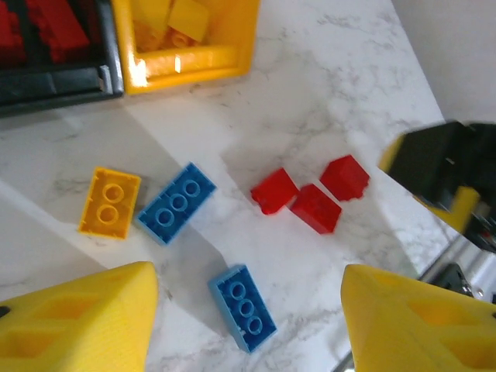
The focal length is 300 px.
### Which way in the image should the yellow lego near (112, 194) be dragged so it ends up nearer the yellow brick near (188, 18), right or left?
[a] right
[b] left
a

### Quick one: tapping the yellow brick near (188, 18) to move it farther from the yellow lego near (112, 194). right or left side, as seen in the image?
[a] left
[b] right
a

